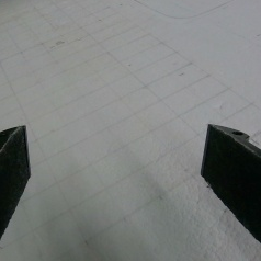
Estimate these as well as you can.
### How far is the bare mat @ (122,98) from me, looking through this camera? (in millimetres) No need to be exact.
188 millimeters

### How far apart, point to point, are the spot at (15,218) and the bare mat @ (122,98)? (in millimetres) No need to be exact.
113 millimeters

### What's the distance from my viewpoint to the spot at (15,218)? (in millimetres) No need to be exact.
129 millimeters

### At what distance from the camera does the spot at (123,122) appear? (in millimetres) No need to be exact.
173 millimeters

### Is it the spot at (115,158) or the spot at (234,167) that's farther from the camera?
The spot at (115,158)

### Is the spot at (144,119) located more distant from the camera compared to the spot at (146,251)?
Yes

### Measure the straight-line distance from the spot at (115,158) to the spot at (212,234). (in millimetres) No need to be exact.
67 millimeters

